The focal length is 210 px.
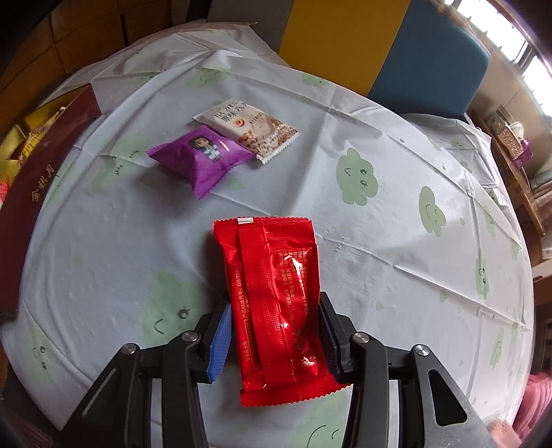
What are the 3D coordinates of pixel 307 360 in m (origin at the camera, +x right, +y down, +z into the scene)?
(0.017, 0.062, 0.097)

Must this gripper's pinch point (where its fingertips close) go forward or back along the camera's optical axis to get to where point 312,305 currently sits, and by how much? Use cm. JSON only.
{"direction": "back", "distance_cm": 2.2}

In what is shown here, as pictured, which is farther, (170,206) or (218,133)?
(218,133)

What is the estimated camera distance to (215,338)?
7.7 cm

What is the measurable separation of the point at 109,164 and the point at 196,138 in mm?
96

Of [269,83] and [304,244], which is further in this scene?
[269,83]

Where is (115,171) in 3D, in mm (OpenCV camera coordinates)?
(-137, -60, 139)

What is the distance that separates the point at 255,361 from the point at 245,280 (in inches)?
1.69

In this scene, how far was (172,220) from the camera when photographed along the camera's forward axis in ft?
0.44

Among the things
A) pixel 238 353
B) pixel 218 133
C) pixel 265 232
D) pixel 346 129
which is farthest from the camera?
pixel 346 129

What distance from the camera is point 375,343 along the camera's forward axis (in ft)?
0.23

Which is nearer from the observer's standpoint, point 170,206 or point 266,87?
point 170,206

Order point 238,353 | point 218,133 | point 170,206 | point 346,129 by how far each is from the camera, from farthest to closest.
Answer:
point 346,129
point 218,133
point 170,206
point 238,353

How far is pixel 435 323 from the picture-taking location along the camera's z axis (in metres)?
0.14

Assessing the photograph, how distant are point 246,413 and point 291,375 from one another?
0.04 m

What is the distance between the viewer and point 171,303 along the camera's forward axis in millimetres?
116

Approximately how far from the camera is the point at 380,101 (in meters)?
0.59

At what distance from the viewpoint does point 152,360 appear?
6.3cm

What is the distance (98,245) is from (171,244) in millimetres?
63

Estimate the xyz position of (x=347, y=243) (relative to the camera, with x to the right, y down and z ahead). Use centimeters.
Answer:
(5.4, 0.2, 15.2)

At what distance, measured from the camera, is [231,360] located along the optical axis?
11.0cm

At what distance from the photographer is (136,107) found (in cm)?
17.6

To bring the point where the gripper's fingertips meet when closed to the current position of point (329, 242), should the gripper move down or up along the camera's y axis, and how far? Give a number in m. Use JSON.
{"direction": "up", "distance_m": 0.035}

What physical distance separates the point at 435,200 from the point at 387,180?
0.249ft

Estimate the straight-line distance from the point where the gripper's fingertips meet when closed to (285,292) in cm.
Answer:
2.4

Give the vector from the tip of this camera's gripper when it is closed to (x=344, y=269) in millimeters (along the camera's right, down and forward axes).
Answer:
(49, -16, 15)

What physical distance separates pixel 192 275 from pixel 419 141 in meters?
0.33
